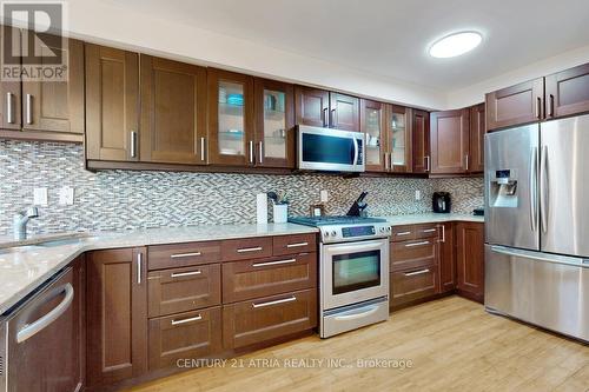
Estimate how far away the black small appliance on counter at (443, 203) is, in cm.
382.2
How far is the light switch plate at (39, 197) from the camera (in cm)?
195.4
